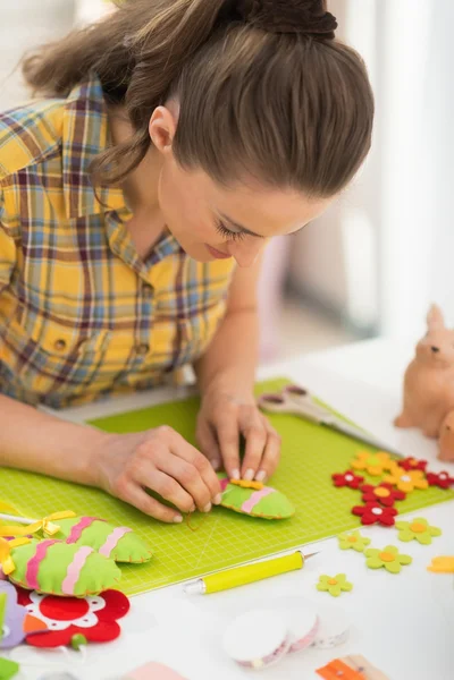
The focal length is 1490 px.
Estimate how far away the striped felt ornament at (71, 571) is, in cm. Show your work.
Opposite edges: (12, 561), (120, 574)
Actual span ≈ 9.1 cm
Span in pixels = √((120 - 12)² + (574 - 561)²) = 109 px
Depth = focal length × actual span / span in pixels = 1490 × 9.1 / 109 = 124.4 cm
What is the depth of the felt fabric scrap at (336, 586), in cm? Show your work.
Opposite edges: (316, 587), (352, 584)
Actual span ≈ 3.2 cm
Span in pixels = √((352 - 316)² + (587 - 584)²) = 36 px
Depth = focal length × actual span / span in pixels = 1490 × 3.2 / 36 = 132.4 cm
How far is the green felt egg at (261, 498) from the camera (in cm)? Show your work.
Opposite edges: (221, 496), (294, 508)
Actual span ≈ 6.9 cm
Span in pixels = √((294 - 221)² + (508 - 496)²) = 74 px
Depth = focal length × actual span / span in pixels = 1490 × 6.9 / 74 = 138.9 cm
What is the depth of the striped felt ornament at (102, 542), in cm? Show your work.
Opposite edges: (52, 521), (148, 560)
Actual span ≈ 9.2 cm
Span in pixels = √((148 - 52)² + (560 - 521)²) = 104 px
Depth = focal length × actual span / span in pixels = 1490 × 9.2 / 104 = 131.8 cm
